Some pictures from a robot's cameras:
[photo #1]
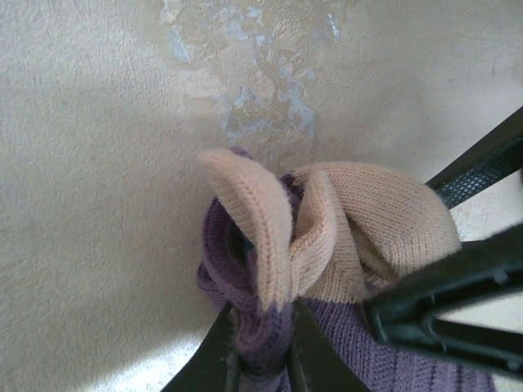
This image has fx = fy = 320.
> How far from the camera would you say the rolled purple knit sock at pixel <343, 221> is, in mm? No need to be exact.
93
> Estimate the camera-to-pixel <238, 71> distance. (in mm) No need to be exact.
120
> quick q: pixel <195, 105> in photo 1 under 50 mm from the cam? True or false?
false
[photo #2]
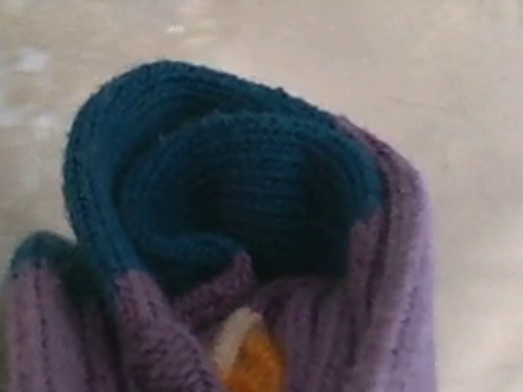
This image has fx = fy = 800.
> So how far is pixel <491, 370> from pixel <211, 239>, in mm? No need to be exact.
206
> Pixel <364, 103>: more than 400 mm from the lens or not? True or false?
false
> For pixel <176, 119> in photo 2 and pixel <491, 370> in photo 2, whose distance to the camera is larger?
pixel <491, 370> in photo 2
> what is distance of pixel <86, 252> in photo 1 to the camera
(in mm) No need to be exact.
98
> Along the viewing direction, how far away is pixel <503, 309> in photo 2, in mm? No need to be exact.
285
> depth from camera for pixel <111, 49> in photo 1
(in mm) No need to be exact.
101
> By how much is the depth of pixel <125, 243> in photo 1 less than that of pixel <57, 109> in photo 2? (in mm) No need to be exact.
26
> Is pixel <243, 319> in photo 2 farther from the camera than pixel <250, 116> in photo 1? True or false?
false
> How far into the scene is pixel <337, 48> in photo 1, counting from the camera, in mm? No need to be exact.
140
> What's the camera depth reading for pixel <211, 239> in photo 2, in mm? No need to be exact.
91
